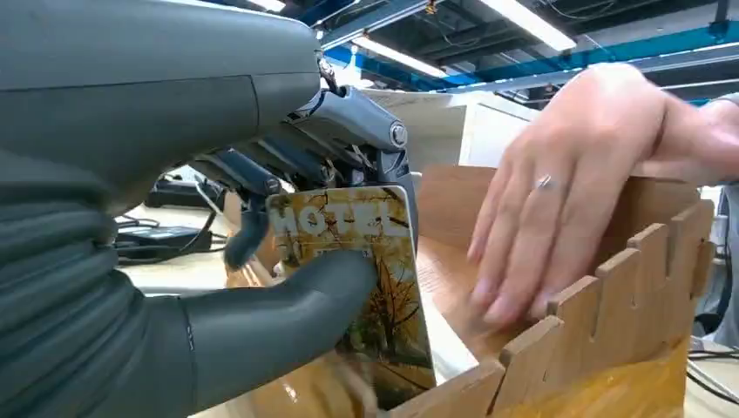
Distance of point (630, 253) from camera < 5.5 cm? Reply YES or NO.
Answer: NO.
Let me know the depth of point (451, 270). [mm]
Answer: The depth is 246 mm.
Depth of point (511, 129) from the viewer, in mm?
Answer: Approximately 501 mm.
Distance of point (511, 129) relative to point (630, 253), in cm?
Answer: Looks like 40.1 cm.
